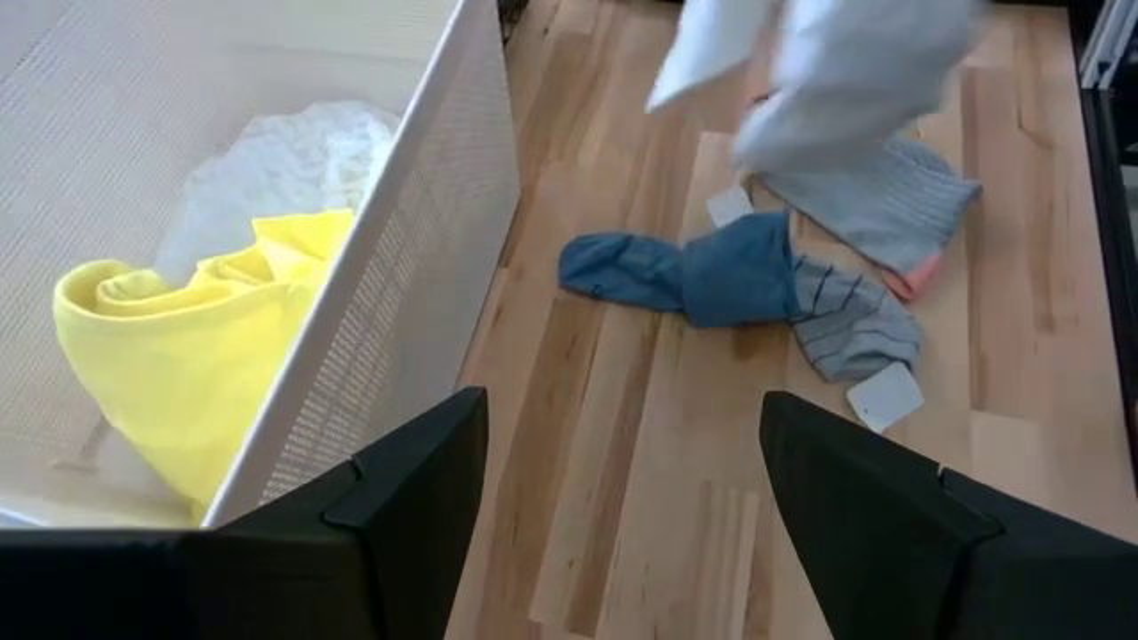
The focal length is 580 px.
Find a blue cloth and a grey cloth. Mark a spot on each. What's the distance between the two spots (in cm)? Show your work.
Blue cloth: pixel (721, 278), depth ≈ 42.2 cm
Grey cloth: pixel (856, 328), depth ≈ 41.1 cm
Difference across the image ≈ 10.1 cm
Depth difference = 42.2 - 41.1 = 1.1 cm
Straight-line distance = sqrt(difference across the image^2 + depth difference^2) = sqrt(10.1^2 + 1.1^2) = 10.2 cm
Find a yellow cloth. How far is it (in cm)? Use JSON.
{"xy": [175, 352], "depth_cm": 29.3}
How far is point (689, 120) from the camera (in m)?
0.534
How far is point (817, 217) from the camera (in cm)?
46.7
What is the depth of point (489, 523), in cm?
39.3
